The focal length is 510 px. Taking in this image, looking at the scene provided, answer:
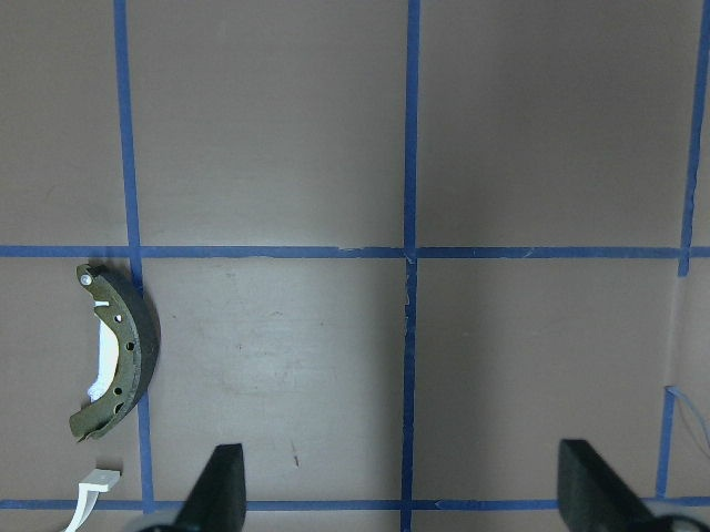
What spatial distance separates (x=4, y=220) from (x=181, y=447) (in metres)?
0.251

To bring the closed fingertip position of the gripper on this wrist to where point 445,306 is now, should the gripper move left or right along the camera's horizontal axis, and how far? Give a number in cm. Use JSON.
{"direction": "right", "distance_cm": 6.5}

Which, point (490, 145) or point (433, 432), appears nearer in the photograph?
point (490, 145)

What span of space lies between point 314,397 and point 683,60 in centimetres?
42.8

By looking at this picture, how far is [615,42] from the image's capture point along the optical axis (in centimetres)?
42.5

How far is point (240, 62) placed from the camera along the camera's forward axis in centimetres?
42.4

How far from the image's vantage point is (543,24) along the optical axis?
1.387 feet

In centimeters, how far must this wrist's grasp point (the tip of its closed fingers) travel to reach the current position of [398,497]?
35.8

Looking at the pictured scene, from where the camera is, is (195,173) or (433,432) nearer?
(195,173)

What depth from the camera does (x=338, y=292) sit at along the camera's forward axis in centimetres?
45.2

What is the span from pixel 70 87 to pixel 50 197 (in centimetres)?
9.4

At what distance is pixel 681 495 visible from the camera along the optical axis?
1.590 ft

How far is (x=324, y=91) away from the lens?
0.428 m

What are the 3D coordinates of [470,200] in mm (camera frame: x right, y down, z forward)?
(97, -59, 442)

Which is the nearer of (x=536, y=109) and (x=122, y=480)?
(x=536, y=109)

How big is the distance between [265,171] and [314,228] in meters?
0.064

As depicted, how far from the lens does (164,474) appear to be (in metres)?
0.475

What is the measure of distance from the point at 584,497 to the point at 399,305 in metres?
0.328

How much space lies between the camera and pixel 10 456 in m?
0.470

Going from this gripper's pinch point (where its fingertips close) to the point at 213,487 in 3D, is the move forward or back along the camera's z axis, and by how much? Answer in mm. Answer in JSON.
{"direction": "back", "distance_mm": 40}

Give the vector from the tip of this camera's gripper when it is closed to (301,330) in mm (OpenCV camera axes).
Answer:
(-63, -2, 297)

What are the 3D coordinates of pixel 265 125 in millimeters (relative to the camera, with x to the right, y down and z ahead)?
(-77, -119, 431)

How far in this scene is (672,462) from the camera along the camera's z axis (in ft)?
1.573

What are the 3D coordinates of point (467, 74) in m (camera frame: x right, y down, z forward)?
(0.091, -0.161, 0.427)

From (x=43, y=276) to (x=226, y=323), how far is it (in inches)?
6.43
